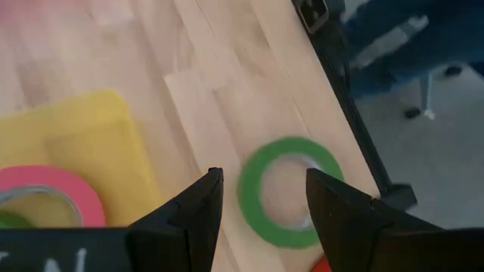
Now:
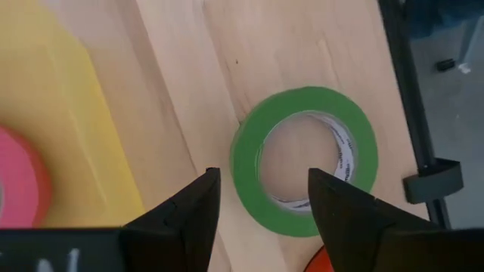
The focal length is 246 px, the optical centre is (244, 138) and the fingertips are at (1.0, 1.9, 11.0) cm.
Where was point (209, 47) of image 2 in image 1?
[218, 115]
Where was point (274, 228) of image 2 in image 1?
[274, 242]
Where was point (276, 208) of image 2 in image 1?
[277, 228]
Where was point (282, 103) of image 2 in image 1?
[271, 149]
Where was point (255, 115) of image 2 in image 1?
[253, 159]
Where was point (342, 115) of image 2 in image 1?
[315, 154]
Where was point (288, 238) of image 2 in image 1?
[287, 250]
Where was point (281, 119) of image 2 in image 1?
[272, 160]
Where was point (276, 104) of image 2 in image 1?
[267, 151]
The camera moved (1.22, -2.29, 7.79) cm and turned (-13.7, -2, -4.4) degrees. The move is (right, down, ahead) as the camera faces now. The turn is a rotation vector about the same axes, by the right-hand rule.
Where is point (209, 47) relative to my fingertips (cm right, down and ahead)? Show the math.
In image 1: (218, 115)
Lens distortion: small
Corrected for the turn = (218, 115) rotated by (13.7, 2, 4.4) degrees = (230, 52)
Disparity in x = 230 - 209 = 21 px
Pixels from centre = 230 - 244 = -14 px
Depth = (focal length · move right - pixels from centre · move ahead) / disparity = (246 · 1.22 - (-14) · 7.79) / 21 = (300.12 - (-109.06)) / 21 = 409.18 / 21 = 19.5 cm
Right of the camera = (x - centre x) · depth / focal length = (209 - 244) · 19.5 / 246 = -2.8 cm
Down from the camera = (y - centre y) · depth / focal length = (47 - 138) · 19.5 / 246 = -7.2 cm
Offset = (right, down, depth) - fingertips = (-2.8, -7.2, 19.5) - (1.0, 1.9, 11.0) = (-3.8, -9.1, 8.5) cm
Between the fingers? no
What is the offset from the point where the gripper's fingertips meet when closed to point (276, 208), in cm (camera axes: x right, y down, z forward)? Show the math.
In image 1: (277, 228)
Lens distortion: small
Corrected for the turn = (277, 228) rotated by (13.7, 2, 4.4) degrees = (279, 168)
Disparity in y = 168 - 208 = -40 px
Pixels from centre = 168 - 138 = 30 px
Depth = (focal length · move down - pixels from centre · move ahead) / disparity = (246 · (-2.29) - 30 · 7.79) / (-40) = (-563.34 - 233.7) / (-40) = -797.04 / (-40) = 19.9 cm
Right of the camera = (x - centre x) · depth / focal length = (276 - 244) · 19.9 / 246 = 2.6 cm
Down from the camera = (y - centre y) · depth / focal length = (208 - 138) · 19.9 / 246 = 5.7 cm
Offset = (right, down, depth) - fingertips = (2.6, 5.7, 19.9) - (1.0, 1.9, 11.0) = (1.6, 3.8, 8.9) cm
Between the fingers? no
